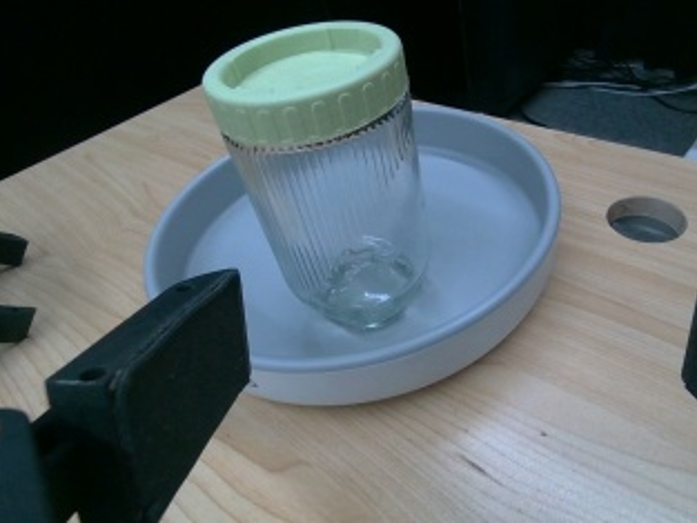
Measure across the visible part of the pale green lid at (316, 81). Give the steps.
Real size ≈ 7.1 cm
Endpoints: (211, 108), (401, 61)
Size in the image = √((401 - 211)² + (108 - 61)²) = 196 px
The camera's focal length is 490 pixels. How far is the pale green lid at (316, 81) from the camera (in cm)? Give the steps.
Distance = focal length · real size / size in the image = 490 · 7.1 / 196 = 17.8 cm
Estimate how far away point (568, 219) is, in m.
0.331
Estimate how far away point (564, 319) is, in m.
0.269
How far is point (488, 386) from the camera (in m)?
0.244
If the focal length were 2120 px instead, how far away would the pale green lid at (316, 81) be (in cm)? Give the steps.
Distance = focal length · real size / size in the image = 2120 · 7.1 / 196 = 76.8 cm
